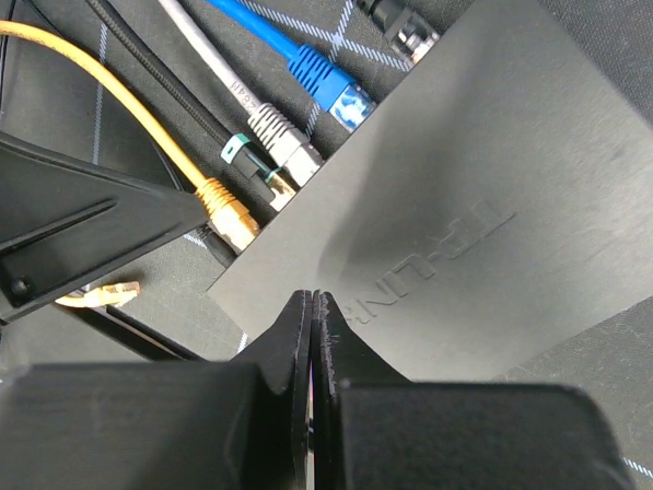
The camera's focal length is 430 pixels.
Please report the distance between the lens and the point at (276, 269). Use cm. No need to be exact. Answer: The camera is 17 centimeters from the point at (276, 269).
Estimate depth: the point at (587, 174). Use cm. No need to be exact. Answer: Estimated at 12 centimeters.
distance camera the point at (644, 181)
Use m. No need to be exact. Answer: I'd estimate 0.12 meters.
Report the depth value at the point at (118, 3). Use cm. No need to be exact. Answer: That's 18 centimeters.
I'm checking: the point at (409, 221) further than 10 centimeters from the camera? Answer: Yes.
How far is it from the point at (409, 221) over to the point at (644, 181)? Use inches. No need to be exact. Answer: I'd say 3 inches.
